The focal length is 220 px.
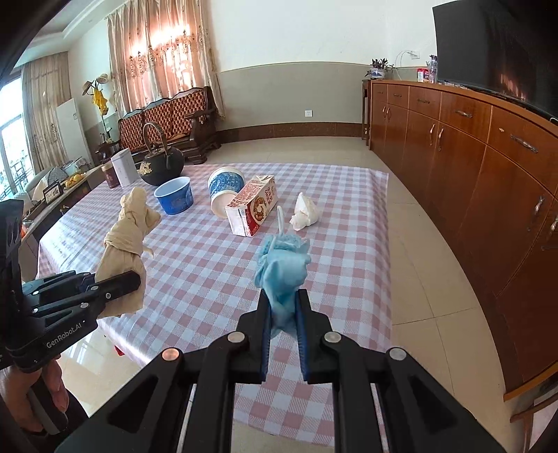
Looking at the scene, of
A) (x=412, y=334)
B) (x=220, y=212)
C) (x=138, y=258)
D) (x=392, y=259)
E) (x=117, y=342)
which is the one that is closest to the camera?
(x=138, y=258)

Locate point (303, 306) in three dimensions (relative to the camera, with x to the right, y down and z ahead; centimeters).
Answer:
(1.0, 3.1, 9.8)

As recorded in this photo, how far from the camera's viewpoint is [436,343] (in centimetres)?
52.4

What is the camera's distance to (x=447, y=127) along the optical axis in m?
0.699

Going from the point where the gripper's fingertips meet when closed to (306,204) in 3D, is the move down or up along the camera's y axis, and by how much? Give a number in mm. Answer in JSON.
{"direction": "up", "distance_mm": 88}

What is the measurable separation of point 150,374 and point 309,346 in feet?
0.191

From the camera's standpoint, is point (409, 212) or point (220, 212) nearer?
point (220, 212)

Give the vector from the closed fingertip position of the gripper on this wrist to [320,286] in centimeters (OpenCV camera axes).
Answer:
(4.2, 1.6, 10.6)

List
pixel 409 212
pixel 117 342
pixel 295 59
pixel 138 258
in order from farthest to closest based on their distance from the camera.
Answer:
pixel 295 59, pixel 409 212, pixel 117 342, pixel 138 258

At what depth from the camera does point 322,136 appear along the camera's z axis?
242.9 cm

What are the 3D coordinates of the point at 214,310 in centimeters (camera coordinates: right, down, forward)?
(-7.5, 7.9, 22.2)

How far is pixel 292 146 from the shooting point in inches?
84.92

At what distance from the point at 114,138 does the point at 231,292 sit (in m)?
3.680

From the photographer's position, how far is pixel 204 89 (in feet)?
6.468

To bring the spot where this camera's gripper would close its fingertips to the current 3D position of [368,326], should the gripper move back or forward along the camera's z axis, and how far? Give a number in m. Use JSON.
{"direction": "forward", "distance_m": 0.060}

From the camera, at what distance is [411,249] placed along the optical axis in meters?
0.873

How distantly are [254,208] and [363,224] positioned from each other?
16.7 centimetres

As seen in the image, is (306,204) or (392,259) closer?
(306,204)

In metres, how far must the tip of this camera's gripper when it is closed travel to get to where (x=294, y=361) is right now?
0.085

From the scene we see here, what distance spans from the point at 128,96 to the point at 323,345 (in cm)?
367.4

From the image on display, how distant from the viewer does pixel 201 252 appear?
0.986ft

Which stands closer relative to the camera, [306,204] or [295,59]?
[306,204]

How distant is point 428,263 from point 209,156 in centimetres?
229.8

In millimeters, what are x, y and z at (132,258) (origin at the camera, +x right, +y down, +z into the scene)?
(-137, 17, 162)

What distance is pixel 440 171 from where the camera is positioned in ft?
2.815

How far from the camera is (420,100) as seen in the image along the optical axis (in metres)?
0.870

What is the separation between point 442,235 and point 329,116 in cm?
201.6
